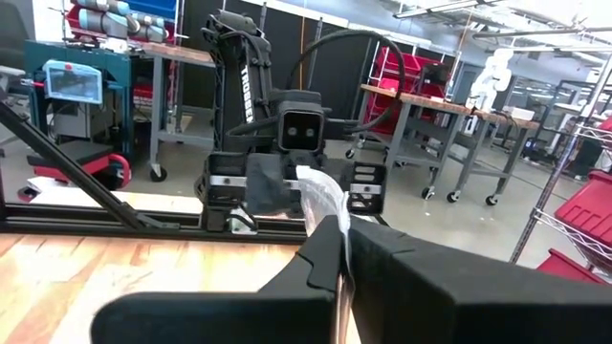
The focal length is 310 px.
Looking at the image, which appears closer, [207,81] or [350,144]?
[207,81]

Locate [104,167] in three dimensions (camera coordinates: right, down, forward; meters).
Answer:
(-1.298, -0.045, 1.961)

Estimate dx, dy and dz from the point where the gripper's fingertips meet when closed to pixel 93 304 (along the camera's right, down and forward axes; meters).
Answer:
(-0.302, 0.158, 0.307)

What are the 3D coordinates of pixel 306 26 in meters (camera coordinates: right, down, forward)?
(-0.018, -2.021, 4.194)

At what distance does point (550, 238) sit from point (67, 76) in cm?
403.6

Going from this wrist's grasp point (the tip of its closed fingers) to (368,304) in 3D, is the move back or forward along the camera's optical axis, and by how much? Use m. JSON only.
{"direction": "back", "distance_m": 0.035}

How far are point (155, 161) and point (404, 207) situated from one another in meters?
2.197

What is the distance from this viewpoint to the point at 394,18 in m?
4.698

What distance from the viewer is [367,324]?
0.075 metres

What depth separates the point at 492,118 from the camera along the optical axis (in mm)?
3007

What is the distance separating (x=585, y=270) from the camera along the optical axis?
109.9cm

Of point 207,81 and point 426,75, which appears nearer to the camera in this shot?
point 207,81

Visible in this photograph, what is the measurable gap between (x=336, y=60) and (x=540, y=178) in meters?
3.553

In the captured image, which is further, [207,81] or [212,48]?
[207,81]

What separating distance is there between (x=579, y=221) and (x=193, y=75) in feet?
11.286

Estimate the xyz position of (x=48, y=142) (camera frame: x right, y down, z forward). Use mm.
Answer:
(-432, -53, 509)

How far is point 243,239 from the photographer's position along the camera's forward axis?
0.622 metres

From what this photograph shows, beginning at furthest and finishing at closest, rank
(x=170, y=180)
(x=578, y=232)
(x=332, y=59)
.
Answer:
(x=332, y=59) > (x=170, y=180) > (x=578, y=232)

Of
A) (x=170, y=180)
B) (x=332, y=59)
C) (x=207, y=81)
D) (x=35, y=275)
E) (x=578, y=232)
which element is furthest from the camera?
(x=332, y=59)

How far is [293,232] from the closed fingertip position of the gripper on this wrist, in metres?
0.571

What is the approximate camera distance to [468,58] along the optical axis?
4.759m

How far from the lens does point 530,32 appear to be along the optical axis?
4.303 meters

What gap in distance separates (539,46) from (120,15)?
5548mm

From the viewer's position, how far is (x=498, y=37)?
4702 mm

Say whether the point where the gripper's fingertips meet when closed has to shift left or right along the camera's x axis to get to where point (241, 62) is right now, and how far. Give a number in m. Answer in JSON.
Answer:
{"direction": "left", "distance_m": 0.110}

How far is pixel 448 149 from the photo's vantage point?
3.255 meters

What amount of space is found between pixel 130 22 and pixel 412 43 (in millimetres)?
3884
